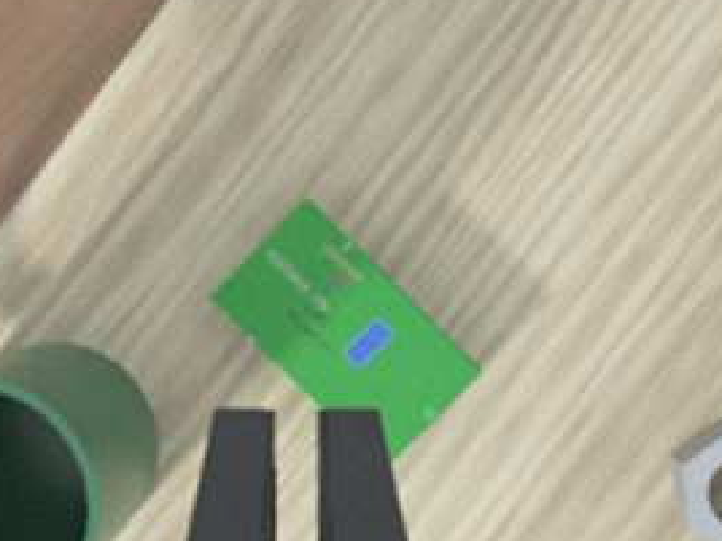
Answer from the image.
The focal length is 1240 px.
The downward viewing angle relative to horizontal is 87°.
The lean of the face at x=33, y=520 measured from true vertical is 90°.
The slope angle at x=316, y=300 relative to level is 0°.
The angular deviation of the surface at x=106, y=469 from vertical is 1°.
